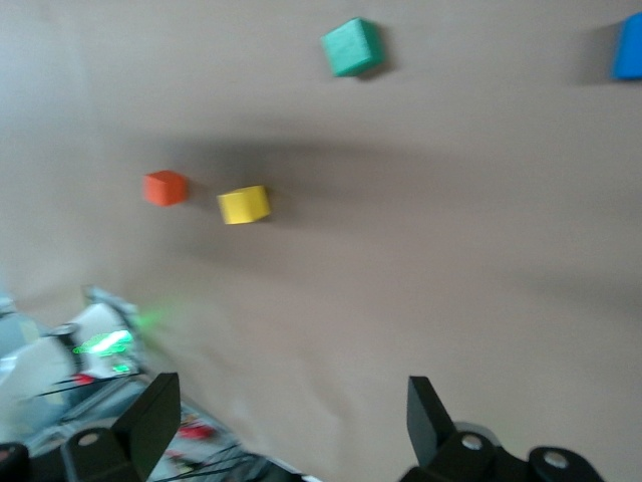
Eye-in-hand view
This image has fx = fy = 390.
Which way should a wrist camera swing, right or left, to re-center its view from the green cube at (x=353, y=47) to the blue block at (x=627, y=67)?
Right.
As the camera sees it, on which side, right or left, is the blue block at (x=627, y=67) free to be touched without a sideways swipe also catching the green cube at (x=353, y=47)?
Right.
